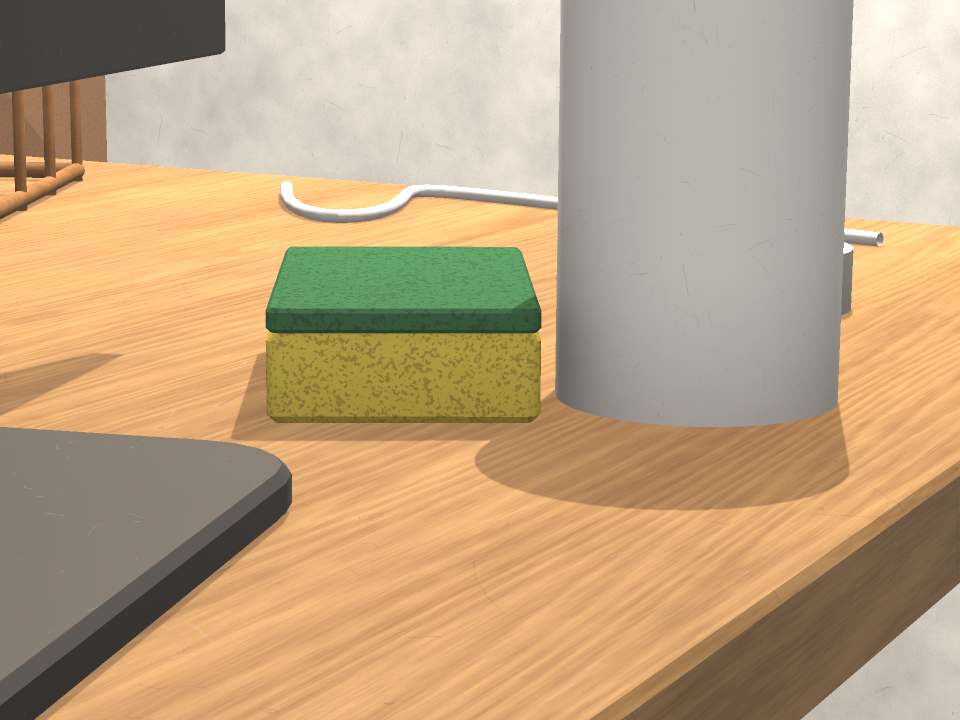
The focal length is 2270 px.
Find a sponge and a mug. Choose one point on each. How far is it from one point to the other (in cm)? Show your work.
Sponge: at (403, 336), depth ≈ 53.9 cm
Mug: at (701, 209), depth ≈ 53.2 cm
Gap across the image ≈ 7.6 cm
Depth gap = 53.9 − 53.2 = 0.7 cm
Distance = √(gap across the image² + depth gap²) = √(7.6² + 0.7²) = 7.6 cm
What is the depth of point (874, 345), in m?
0.64
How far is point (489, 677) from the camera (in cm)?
36.5
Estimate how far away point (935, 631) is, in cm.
125.8
